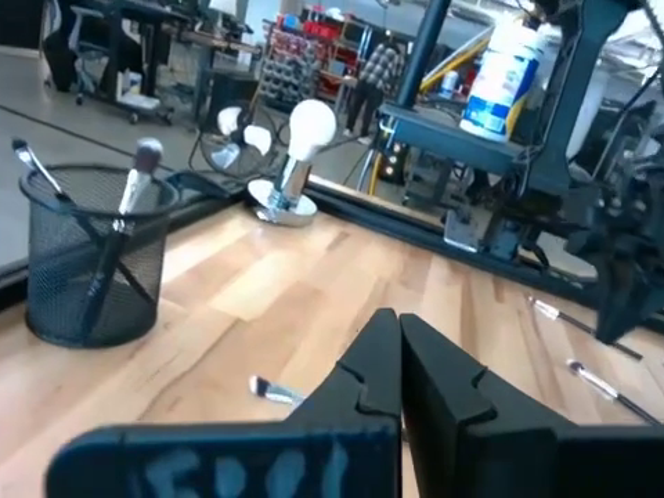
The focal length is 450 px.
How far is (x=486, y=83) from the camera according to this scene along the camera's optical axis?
863mm

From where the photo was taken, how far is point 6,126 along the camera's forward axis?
3.031 metres

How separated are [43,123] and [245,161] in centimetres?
146.6

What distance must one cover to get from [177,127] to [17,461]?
4.085m

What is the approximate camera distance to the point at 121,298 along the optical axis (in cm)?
30.2

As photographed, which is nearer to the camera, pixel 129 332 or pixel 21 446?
pixel 21 446

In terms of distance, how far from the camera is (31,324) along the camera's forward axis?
0.981ft

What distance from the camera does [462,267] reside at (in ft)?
1.991

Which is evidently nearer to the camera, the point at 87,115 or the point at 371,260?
the point at 371,260

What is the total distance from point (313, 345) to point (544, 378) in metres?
0.222

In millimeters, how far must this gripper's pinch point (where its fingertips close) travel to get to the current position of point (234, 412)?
205

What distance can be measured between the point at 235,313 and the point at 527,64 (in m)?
0.750

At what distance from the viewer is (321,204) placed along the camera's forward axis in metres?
0.664

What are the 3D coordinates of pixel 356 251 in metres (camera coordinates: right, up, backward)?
(0.032, -0.003, -0.566)

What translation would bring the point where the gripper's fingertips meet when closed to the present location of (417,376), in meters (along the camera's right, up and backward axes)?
(-0.002, -0.003, 0.028)

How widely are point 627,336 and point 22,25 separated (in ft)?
15.822

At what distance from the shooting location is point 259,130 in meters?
3.077

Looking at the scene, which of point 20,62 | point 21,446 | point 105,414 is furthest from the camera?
point 20,62

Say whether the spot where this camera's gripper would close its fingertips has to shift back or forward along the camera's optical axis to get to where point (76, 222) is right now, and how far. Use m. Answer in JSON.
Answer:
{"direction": "forward", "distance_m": 0.156}

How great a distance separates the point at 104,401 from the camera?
0.263m

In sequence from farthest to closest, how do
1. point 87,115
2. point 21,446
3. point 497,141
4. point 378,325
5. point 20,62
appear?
point 20,62
point 87,115
point 497,141
point 21,446
point 378,325

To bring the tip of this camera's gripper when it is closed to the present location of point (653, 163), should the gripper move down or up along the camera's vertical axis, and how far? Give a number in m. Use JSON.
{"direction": "up", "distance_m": 0.094}

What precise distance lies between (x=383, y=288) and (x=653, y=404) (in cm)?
28.9

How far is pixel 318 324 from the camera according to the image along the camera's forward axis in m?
0.393

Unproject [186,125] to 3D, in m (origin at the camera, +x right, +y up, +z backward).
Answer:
(-1.265, 1.080, -4.001)

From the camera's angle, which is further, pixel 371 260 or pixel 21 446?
pixel 371 260

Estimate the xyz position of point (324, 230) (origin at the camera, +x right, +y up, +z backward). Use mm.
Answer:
(-9, 25, -601)
